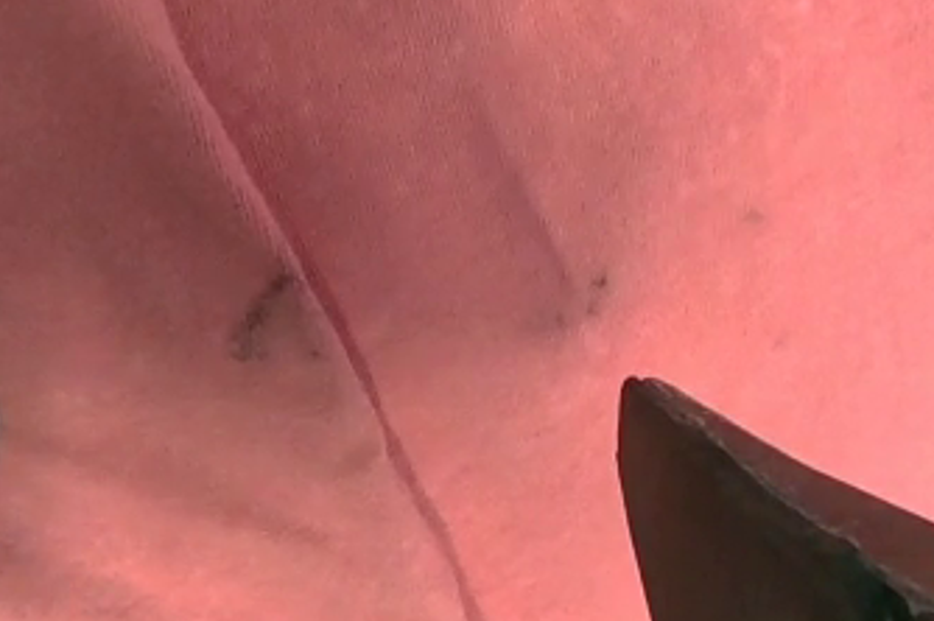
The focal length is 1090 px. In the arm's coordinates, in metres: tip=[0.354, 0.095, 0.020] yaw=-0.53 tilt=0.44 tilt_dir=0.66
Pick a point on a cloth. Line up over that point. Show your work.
Cloth: at (311, 9)
Going straight down, the gripper lands at: (289, 375)
Gap right in the picture ≈ 0.004 m
Gap up in the picture ≈ 0.051 m
Picture right, in the arm's axes = (cos(yaw), sin(yaw)) = (cos(-0.53), sin(-0.53)) = (0.863, -0.506)
Picture up, in the arm's axes = (-sin(yaw), cos(yaw)) = (0.506, 0.863)
Move = gap right * picture right + gap up * picture up = 0.004 * (0.863, -0.506) + 0.051 * (0.506, 0.863) = (0.029, 0.042) m
Target = tip + move = (0.354, 0.095) + (0.029, 0.042) = (0.383, 0.137) m
Distance to move = sqrt(0.029^2 + 0.042^2) = 0.051 m
Lined up to begin with (within 0.02 m)? 0.051 >= 0.02, so no
